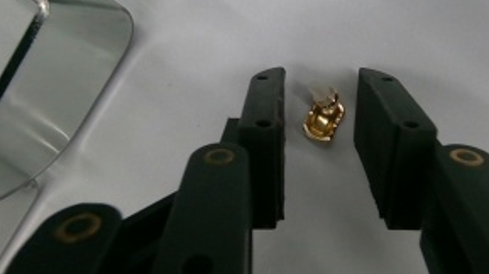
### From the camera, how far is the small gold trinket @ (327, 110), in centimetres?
~10.8 cm

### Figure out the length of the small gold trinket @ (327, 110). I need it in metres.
~0.016 m

